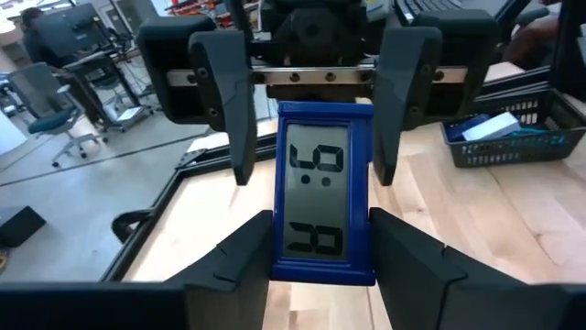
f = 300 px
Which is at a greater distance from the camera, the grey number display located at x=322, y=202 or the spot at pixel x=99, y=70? Farther: the spot at pixel x=99, y=70
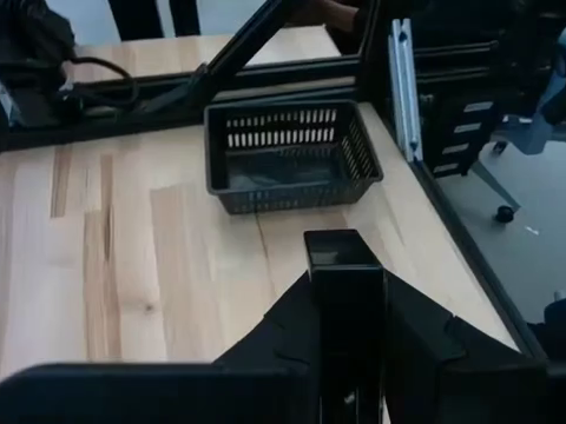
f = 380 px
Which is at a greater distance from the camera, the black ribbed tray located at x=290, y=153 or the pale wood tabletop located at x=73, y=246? Farther: the black ribbed tray
